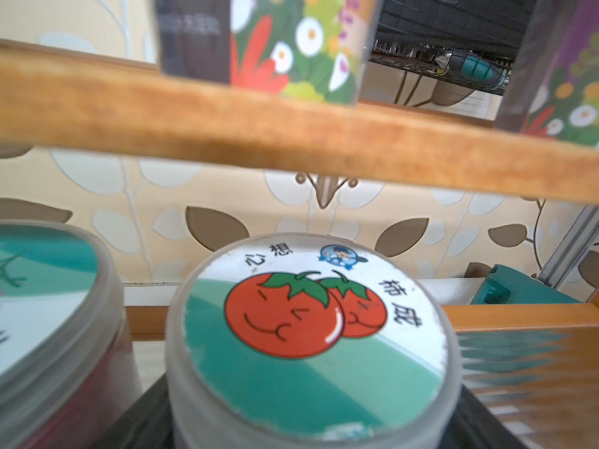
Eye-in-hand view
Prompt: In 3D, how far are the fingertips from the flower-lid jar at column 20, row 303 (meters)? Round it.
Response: 0.09

